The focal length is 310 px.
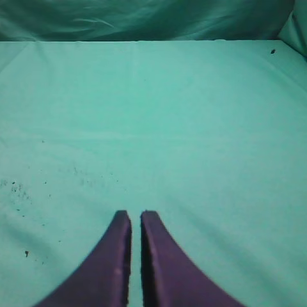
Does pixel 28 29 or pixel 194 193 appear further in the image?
pixel 28 29

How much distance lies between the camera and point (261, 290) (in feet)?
0.794

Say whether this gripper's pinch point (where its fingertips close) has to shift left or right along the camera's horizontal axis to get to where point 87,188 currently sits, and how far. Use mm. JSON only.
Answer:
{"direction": "left", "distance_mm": 60}

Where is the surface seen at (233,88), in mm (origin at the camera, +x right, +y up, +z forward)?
(122, 100, 488)

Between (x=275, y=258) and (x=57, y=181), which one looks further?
(x=57, y=181)

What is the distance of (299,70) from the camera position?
0.536m

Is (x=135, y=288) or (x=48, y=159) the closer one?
(x=135, y=288)

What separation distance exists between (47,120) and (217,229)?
0.882ft

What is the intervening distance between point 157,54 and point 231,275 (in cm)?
44.9

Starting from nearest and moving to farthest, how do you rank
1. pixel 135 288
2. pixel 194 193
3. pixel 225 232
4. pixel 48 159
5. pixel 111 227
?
pixel 111 227 < pixel 135 288 < pixel 225 232 < pixel 194 193 < pixel 48 159

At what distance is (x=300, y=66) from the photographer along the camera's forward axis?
547 millimetres

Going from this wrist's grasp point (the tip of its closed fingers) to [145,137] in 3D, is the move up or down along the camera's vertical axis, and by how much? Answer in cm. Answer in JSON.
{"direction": "up", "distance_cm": 4.0}

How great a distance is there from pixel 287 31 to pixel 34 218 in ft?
1.933

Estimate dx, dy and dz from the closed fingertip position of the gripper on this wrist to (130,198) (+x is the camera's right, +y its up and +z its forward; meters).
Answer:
(-0.014, -0.024, 0.189)

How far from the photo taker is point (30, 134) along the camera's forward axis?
393 millimetres

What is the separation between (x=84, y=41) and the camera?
65.2 centimetres

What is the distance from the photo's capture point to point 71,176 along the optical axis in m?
0.334

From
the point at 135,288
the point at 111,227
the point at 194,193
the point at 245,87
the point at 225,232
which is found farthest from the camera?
the point at 245,87

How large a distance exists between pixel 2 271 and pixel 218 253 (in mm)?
175

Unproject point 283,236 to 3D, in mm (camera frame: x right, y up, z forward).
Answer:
(110, -71, 279)

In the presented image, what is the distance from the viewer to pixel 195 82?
1.660ft

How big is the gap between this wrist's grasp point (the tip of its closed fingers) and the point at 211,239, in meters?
0.173

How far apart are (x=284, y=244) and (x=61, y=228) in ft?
0.629

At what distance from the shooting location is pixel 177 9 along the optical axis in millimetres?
626

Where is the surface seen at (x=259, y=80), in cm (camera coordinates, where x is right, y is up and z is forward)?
(16.9, 11.7, 51.1)

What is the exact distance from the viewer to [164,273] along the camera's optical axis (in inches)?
3.02

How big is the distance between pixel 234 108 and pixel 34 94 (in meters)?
0.302
